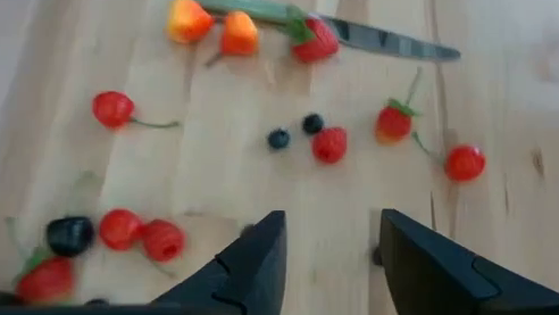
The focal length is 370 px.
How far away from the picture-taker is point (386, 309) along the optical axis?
8.89 inches

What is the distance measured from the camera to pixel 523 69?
0.934 feet

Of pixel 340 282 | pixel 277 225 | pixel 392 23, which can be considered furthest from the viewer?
pixel 392 23

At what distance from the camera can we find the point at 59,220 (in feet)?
0.74

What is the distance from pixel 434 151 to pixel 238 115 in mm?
144

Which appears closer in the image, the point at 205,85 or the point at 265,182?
the point at 265,182

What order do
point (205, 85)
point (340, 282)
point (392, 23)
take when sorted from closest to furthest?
point (340, 282) → point (205, 85) → point (392, 23)

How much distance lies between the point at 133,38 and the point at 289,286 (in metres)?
0.21

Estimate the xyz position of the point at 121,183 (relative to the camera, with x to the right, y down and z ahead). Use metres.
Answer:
(-0.104, 0.017, 0.251)

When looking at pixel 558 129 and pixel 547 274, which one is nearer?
pixel 547 274

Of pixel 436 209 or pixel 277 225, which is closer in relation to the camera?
pixel 277 225

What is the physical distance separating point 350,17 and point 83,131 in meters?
0.22

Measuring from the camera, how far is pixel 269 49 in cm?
28.6

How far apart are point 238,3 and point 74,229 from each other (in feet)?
0.63

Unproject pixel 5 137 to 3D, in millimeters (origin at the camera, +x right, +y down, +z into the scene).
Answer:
(-183, -13, 260)

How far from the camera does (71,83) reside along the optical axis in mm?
274

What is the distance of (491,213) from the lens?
0.809 ft

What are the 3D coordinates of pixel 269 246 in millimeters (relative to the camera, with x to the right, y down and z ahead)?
(-2, 19, 82)

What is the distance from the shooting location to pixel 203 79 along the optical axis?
10.91 inches

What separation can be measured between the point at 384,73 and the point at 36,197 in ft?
0.83

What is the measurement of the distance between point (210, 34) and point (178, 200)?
0.423 ft

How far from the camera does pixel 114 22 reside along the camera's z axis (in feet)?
0.96

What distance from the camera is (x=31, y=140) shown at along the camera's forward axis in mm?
260
